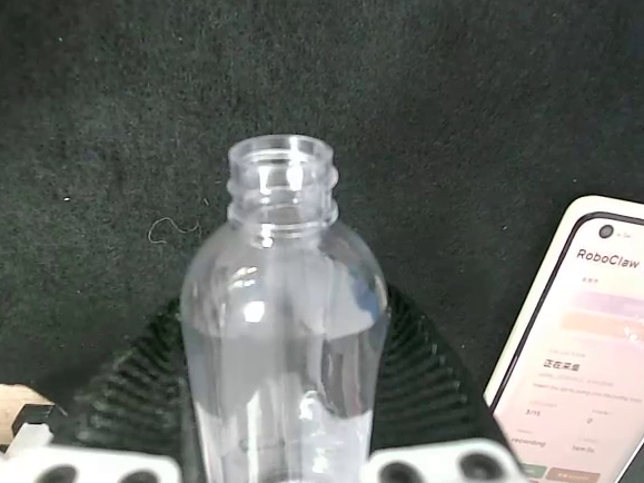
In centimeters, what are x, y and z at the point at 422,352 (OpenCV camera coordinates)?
(2.1, 2.3, 10.6)

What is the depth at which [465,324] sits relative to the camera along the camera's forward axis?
0.194 meters

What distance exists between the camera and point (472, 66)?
0.156 m

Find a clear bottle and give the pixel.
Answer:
(285, 343)

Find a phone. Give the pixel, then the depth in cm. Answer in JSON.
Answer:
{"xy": [591, 354], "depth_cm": 19.1}

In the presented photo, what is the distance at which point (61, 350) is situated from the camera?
19.4 centimetres

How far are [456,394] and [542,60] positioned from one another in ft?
0.368

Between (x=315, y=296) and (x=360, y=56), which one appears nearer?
(x=315, y=296)

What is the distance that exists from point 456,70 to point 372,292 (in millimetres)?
82

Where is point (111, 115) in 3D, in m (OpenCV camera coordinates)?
(-0.067, -0.040, 0.159)

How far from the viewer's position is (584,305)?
18.3 cm

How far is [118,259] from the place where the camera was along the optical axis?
179mm

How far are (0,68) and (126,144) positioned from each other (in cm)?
4.2

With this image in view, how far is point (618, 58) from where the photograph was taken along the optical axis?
0.156 meters

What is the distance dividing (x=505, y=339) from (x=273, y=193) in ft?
0.431

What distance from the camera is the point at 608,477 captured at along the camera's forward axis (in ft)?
0.718

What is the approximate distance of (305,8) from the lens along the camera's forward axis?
0.148 metres

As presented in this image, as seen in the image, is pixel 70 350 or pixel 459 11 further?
pixel 70 350

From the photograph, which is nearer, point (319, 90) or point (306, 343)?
point (306, 343)
